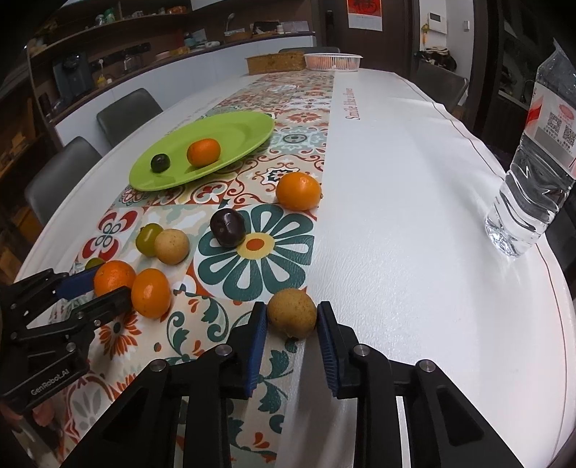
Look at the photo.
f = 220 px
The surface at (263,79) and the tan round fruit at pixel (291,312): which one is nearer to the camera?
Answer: The tan round fruit at pixel (291,312).
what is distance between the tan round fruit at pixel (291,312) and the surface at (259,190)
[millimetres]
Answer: Roughly 137 mm.
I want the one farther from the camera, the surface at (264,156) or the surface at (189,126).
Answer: The surface at (189,126).
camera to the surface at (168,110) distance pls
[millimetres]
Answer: Roughly 612 mm.
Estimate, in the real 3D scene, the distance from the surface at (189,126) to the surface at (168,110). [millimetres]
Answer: Roughly 441 mm.
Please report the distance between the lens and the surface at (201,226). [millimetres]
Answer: Roughly 188 mm.
